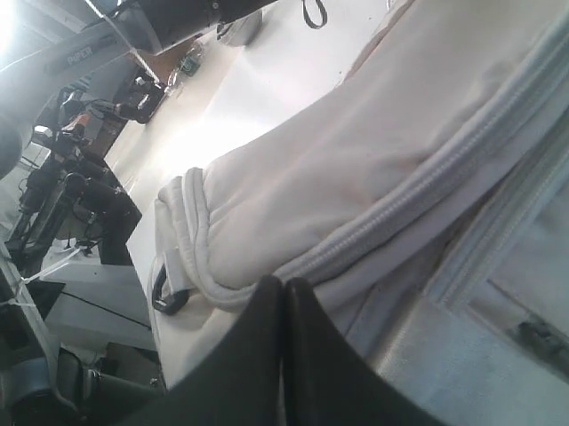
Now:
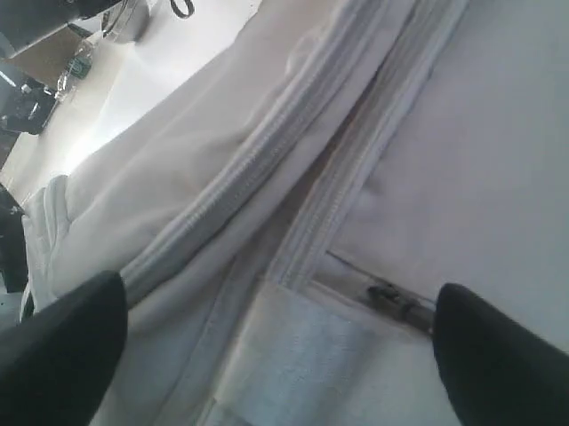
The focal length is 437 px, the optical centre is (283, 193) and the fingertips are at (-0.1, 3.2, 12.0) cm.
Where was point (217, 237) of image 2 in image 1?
[381, 248]
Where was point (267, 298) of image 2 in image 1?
[421, 315]
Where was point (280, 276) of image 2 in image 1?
[438, 296]
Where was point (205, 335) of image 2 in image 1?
[349, 341]
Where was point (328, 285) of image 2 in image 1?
[481, 313]
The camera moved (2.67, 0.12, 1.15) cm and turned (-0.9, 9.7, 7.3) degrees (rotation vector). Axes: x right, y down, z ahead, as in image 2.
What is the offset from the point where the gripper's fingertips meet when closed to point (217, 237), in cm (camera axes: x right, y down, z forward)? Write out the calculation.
In image 1: (381, 248)
Lens distortion: small
With the camera's turn undone = (381, 248) rotated by (0.9, -9.7, -7.3) degrees = (311, 232)
Disparity in x = 311 - 217 = 94 px
Pixels from centre = 311 - 283 = 28 px
Depth = (focal length * move right - pixels from centre * move ahead) / disparity = (437 * 2.67 - 28 * 1.15) / 94 = (1166.79 - 32.2) / 94 = 1134.59 / 94 = 12.1 cm
Right of the camera = (x - centre x) * depth / focal length = (217 - 283) * 12.1 / 437 = -1.8 cm
Down from the camera = (y - centre y) * depth / focal length = (237 - 193) * 12.1 / 437 = 1.2 cm
From the fingertips = (right, down, depth) - fingertips = (-1.8, 1.2, 12.1) - (-0.1, 3.2, 12.0) = (-1.7, -2.0, 0.1) cm
Between the fingers? maybe
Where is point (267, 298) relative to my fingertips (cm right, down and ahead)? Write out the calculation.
In image 1: (421, 315)
Lens distortion: small
With the camera's turn undone = (421, 315) rotated by (0.9, -9.7, -7.3) degrees = (356, 290)
Disparity in x = 356 - 267 = 89 px
Pixels from centre = 356 - 283 = 73 px
Depth = (focal length * move right - pixels from centre * move ahead) / disparity = (437 * 2.67 - 73 * 1.15) / 89 = (1166.79 - 83.95) / 89 = 1082.84 / 89 = 12.2 cm
Right of the camera = (x - centre x) * depth / focal length = (267 - 283) * 12.2 / 437 = -0.4 cm
Down from the camera = (y - centre y) * depth / focal length = (298 - 193) * 12.2 / 437 = 2.9 cm
From the fingertips = (right, down, depth) - fingertips = (-0.4, 2.9, 12.2) - (-0.1, 3.2, 12.0) = (-0.3, -0.3, 0.2) cm
Between the fingers? yes
